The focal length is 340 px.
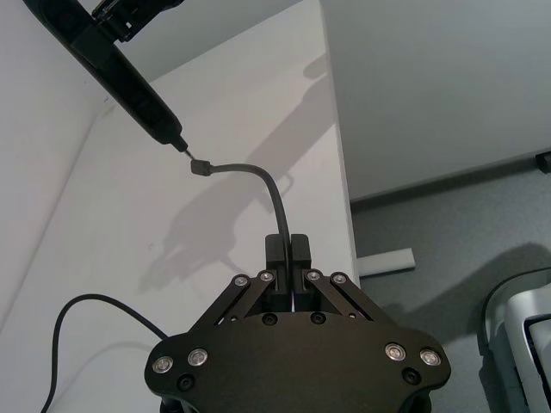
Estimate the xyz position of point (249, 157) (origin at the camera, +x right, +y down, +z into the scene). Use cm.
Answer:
(-3.3, -6.6, 44.6)

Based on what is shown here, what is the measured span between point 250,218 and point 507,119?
99.9 cm

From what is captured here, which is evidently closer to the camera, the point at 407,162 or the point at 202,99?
the point at 202,99

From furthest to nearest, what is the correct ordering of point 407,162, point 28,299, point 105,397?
point 407,162 > point 28,299 > point 105,397

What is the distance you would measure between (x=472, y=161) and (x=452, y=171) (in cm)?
7.0

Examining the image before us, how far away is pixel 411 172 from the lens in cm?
119.2

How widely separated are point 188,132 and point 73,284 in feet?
0.953

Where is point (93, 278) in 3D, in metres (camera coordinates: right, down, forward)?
(-0.253, 0.098, 0.469)

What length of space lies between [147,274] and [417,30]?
2.674ft

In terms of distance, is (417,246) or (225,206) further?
(417,246)

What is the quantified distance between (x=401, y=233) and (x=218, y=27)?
3.018 ft

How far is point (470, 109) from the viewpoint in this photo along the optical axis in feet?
3.232

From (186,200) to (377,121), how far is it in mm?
747

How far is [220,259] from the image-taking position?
0.374 metres

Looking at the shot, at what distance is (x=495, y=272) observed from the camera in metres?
1.027

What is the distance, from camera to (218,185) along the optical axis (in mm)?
448

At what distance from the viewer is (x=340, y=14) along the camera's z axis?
78.3 centimetres

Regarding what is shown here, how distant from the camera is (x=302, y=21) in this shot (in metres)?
0.603

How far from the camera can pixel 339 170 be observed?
0.356 meters

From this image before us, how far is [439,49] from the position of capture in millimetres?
846

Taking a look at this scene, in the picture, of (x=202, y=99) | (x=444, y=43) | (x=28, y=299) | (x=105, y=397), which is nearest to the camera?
(x=105, y=397)

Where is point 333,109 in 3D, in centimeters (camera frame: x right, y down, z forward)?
(7.3, -12.2, 41.9)

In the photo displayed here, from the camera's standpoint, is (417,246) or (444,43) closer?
(444,43)
